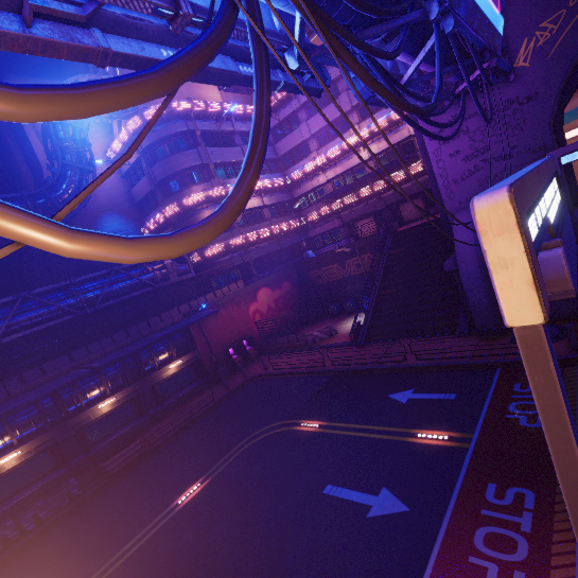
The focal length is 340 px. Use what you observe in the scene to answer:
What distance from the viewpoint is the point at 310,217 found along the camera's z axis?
123 ft

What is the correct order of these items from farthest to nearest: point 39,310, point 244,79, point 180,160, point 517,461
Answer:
point 180,160 > point 39,310 > point 517,461 > point 244,79

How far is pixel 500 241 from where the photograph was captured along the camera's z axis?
2.42m

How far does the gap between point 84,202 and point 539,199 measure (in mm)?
27848

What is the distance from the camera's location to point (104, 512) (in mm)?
14653

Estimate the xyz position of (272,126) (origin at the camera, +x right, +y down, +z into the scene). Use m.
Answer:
(-1.80, -17.42, 37.56)

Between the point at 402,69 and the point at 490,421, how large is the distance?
12.8 m

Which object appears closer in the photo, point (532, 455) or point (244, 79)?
point (244, 79)

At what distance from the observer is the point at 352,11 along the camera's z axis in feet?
20.4

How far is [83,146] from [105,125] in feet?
36.4

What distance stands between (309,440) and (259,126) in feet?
43.1

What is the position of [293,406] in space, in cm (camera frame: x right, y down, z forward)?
(24, 626, 1766)

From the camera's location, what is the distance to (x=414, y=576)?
23.5 feet

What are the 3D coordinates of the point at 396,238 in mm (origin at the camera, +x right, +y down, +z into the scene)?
(8689, -4054, 27551)

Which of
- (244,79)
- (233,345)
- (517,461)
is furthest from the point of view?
(233,345)

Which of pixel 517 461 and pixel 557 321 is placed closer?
pixel 517 461

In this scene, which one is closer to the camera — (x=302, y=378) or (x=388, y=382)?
(x=388, y=382)

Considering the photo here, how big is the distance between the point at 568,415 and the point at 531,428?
9.62 m

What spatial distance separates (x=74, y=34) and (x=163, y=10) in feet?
3.63

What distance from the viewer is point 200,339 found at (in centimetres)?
2661

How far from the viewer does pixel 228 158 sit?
33.1 metres

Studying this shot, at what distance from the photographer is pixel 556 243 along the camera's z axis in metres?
4.08

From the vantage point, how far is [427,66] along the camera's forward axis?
33.5 ft
